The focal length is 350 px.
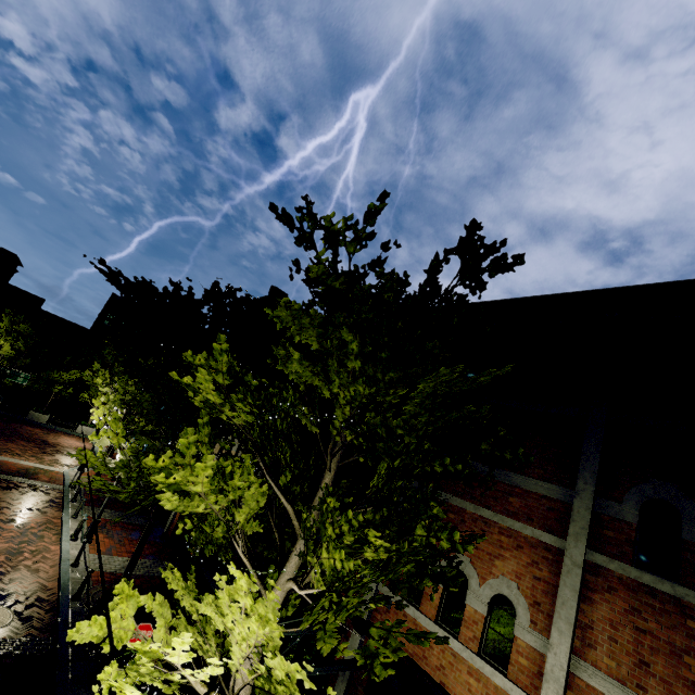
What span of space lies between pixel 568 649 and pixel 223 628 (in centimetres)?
541

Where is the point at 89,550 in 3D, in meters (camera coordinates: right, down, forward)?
(-9.92, 7.79, 13.37)

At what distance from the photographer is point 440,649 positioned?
275 inches

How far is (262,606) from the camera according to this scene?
437cm

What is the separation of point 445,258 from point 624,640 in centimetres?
642

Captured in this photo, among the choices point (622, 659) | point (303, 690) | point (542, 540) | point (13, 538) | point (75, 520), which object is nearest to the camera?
point (622, 659)

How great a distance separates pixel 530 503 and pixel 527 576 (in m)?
1.29

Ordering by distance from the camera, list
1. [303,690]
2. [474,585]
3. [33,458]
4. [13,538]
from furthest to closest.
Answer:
[33,458], [13,538], [303,690], [474,585]

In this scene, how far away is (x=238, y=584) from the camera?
14.8 feet

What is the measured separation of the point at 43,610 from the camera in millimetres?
9719

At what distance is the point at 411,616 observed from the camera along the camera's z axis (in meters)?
7.68

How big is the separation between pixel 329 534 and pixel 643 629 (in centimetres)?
517

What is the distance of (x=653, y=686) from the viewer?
4.92m

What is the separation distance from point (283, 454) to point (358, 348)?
6.72 ft

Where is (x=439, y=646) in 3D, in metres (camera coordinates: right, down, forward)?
(1.85, 6.05, 7.02)

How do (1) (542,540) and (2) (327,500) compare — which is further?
(1) (542,540)

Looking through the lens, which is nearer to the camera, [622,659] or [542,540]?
[622,659]

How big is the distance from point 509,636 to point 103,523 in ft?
56.6

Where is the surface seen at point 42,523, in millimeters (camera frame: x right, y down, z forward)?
(-12402, 7185, 14148)

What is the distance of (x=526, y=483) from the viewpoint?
722cm

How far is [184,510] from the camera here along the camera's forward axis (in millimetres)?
4723

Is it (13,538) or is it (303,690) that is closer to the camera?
(303,690)

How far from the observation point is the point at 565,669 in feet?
18.1
